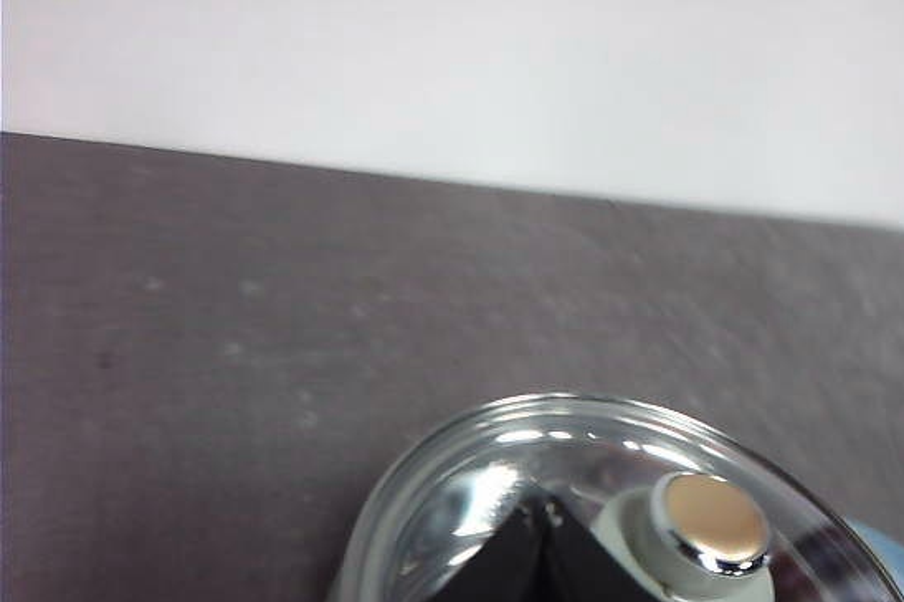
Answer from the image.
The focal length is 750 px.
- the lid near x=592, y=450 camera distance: 369 mm.
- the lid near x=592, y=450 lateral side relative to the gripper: Right.
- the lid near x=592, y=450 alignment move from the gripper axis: 25 mm to the right, then 95 mm down.
